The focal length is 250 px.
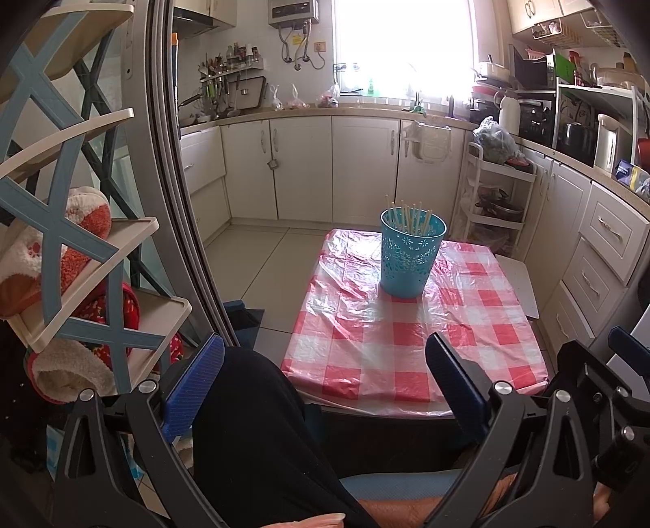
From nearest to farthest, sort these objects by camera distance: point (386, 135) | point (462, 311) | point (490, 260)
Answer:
1. point (462, 311)
2. point (490, 260)
3. point (386, 135)

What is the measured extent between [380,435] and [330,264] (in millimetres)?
549

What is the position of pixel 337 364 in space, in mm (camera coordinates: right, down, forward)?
(23, 161, 380)

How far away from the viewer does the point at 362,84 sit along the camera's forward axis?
1.505m

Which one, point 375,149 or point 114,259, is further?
point 375,149

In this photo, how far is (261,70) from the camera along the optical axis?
148.0 centimetres

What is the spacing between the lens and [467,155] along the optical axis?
108.5cm

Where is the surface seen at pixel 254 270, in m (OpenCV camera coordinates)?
(-0.375, 0.037, 1.323)

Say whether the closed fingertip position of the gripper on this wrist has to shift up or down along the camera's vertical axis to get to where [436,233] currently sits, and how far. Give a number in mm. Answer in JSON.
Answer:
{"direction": "up", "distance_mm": 97}

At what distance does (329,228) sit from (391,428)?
1.245 m

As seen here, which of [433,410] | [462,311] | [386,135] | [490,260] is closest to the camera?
[433,410]

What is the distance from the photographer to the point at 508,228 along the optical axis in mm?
1143

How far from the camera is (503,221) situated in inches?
40.85

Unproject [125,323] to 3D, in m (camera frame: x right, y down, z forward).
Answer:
(-0.301, 0.090, 0.284)

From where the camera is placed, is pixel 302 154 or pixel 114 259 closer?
pixel 114 259

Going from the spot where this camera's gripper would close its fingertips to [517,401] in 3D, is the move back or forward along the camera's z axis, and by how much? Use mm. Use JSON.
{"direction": "back", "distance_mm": 76}

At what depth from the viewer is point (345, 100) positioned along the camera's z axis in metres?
1.576

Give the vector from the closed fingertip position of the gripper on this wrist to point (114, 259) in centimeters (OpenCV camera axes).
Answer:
(-25.0, -4.0, 9.2)

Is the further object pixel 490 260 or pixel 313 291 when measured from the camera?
pixel 490 260

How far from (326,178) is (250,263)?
0.661m

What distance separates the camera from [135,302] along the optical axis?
309 millimetres

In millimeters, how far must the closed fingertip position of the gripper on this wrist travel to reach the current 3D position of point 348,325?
334

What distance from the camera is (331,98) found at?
1384mm

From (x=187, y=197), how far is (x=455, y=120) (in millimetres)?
1318

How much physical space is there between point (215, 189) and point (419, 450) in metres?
1.705

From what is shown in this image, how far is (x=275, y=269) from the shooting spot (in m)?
1.334

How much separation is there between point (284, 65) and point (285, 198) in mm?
1102
